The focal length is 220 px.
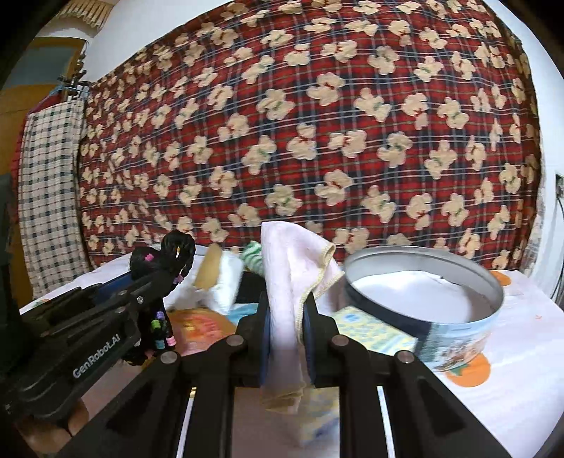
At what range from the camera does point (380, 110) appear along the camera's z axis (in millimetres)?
337

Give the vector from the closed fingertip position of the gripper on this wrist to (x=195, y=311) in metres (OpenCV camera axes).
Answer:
(-0.101, 0.041, 0.092)

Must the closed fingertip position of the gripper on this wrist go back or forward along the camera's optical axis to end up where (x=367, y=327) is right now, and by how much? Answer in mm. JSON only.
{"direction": "forward", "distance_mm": 54}

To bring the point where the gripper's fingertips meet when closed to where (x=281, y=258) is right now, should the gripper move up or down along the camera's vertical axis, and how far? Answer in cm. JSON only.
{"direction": "up", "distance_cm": 2.8}

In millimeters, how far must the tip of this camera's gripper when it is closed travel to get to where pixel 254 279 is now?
266

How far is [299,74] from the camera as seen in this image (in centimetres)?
34.3

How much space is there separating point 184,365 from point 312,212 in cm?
41.0

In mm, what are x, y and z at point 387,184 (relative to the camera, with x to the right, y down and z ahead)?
(205, -116, 387)

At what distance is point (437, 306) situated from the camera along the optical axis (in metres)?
0.28

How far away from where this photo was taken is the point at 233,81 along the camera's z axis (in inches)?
15.18

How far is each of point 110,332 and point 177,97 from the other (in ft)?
2.02

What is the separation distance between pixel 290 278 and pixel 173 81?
2.200ft

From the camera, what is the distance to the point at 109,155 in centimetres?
55.5

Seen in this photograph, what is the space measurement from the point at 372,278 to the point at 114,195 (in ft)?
3.07

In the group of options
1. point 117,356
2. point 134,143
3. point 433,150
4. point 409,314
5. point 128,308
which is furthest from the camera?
point 134,143

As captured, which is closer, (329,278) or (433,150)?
(329,278)

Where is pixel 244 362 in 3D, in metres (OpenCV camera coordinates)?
(-0.015, 0.043, 0.069)

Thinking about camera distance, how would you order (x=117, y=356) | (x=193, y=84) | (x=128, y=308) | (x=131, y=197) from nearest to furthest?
(x=117, y=356) < (x=128, y=308) < (x=193, y=84) < (x=131, y=197)

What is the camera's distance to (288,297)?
104 millimetres

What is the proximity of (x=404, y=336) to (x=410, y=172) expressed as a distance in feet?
1.09

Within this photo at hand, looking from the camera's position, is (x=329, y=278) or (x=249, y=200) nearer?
(x=329, y=278)

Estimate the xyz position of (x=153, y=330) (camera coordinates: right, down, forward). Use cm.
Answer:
(-9.3, 6.2, 12.5)

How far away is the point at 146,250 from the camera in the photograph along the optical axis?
151 millimetres

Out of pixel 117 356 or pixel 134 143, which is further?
pixel 134 143

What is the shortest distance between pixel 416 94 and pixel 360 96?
120 millimetres

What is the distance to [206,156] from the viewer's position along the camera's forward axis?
45.7cm

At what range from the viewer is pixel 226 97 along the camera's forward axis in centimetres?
39.7
